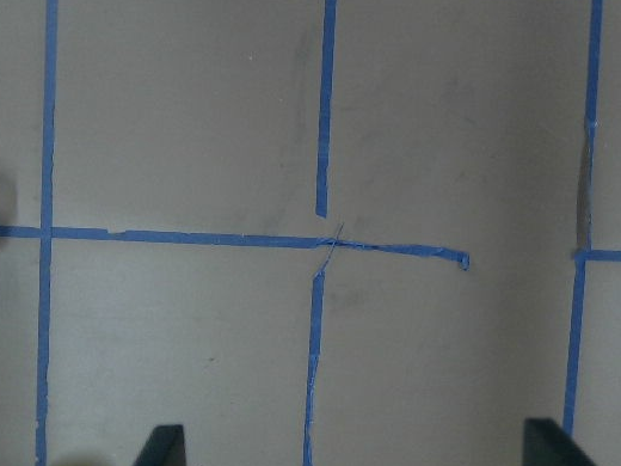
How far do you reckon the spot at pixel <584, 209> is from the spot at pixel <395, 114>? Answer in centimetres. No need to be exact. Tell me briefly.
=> Roughly 19 cm in a straight line.
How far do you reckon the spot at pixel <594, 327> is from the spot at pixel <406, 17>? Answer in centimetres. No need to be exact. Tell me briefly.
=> Roughly 33 cm in a straight line.
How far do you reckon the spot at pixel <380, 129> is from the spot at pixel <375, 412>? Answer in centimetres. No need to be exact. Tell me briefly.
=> Roughly 25 cm in a straight line.
